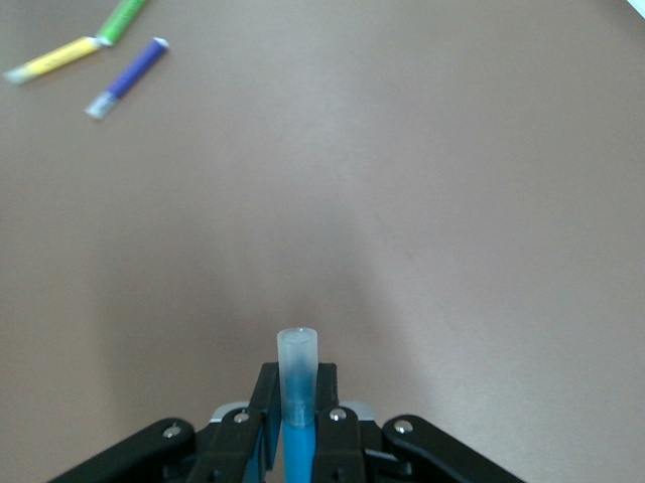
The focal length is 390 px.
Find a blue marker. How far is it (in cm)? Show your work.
Location: (111, 96)
Edges: (91, 116), (165, 40)
Span in the image = sqrt((165 - 91)^2 + (116 - 40)^2) = 106 px
Physical span: about 13.6 cm
Depth = focal length * physical span / span in the image = 390 * 13.6 / 106 = 50.0 cm
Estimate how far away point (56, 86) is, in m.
0.53
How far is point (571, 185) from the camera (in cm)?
35.2
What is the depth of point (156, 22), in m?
0.53
